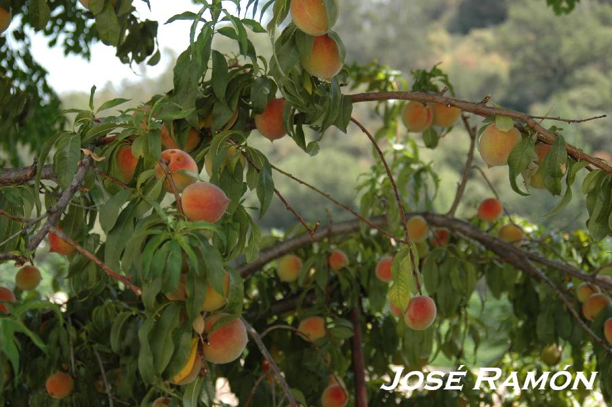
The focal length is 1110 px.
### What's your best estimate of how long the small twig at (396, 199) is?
Approximately 32 centimeters.

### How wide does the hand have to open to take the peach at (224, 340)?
Approximately 7 centimeters.

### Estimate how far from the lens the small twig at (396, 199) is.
Approximately 186 centimeters.

